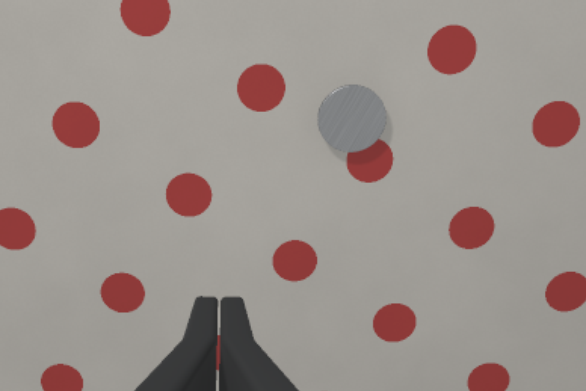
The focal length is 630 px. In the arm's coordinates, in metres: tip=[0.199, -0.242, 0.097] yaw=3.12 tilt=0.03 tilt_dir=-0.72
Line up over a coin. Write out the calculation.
Coin: pixel (352, 118)
Going straight down, the gripper lands at: (225, 226)
Gap right in the image ≈ 0.042 m
Gap up in the image ≈ 0.041 m
Image right, in the arm's axes = (cos(yaw), sin(yaw)) = (cos(3.12), sin(3.12)) = (-1.000, 0.022)
Image up, in the arm's axes = (-sin(yaw), cos(yaw)) = (-0.022, -1.000)
Move = gap right * image right + gap up * image up = 0.042 * (-1.000, 0.022) + 0.041 * (-0.022, -1.000) = (-0.043, -0.040) m
Goal = tip + move = (0.199, -0.242) + (-0.043, -0.040) = (0.156, -0.282) m
Distance to move = sqrt((-0.043)^2 + (-0.040)^2) = 0.059 m
Lined up before moving (within 0.02 m)? 0.059 >= 0.02, so no
